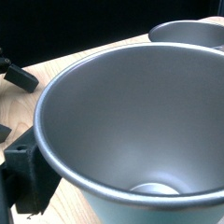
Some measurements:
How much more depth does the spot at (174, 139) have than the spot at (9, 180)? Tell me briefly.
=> By about 2.4 inches.
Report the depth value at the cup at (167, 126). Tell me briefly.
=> About 4.9 inches from the camera.
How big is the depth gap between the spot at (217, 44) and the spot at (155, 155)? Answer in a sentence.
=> That's about 2.5 inches.
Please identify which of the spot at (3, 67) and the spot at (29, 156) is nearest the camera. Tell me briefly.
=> the spot at (29, 156)
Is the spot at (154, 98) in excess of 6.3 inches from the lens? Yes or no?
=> no
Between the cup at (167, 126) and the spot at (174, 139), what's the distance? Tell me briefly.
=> Roughly 0.4 inches in a straight line.
